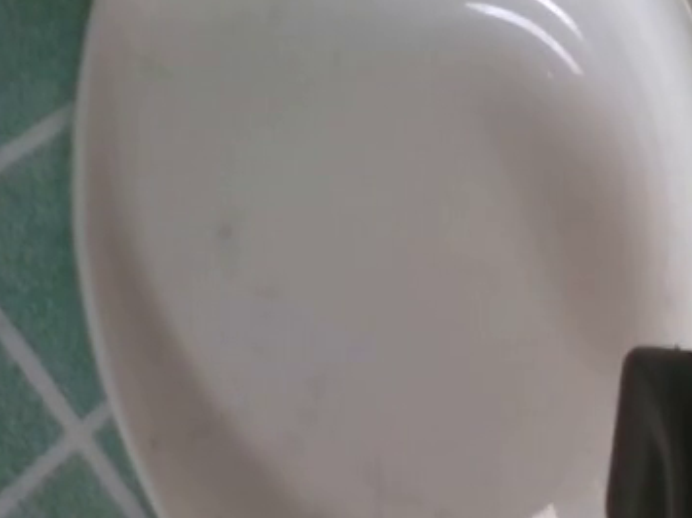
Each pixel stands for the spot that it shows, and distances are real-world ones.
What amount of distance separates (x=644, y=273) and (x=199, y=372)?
0.103 metres

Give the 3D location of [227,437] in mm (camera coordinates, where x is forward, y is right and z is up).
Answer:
(186, -19, -28)

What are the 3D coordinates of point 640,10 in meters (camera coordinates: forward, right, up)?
(0.248, 0.061, 0.052)

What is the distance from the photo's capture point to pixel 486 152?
0.731 ft

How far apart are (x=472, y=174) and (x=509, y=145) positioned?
1.1 centimetres

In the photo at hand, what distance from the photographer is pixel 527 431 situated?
22.3 cm

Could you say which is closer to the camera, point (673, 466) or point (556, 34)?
point (673, 466)

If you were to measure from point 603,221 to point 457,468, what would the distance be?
2.39 inches

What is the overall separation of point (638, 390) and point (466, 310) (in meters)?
0.112

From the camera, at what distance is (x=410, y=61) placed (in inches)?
8.41

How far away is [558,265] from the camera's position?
0.758 feet

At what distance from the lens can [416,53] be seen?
21.5cm

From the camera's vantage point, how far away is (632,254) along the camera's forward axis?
0.243m

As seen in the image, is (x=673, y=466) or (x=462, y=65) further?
(x=462, y=65)

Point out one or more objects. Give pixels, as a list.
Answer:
- white plate [431, 178]

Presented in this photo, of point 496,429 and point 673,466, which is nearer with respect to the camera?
point 673,466

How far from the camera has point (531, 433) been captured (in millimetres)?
224

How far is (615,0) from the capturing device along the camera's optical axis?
9.61 inches
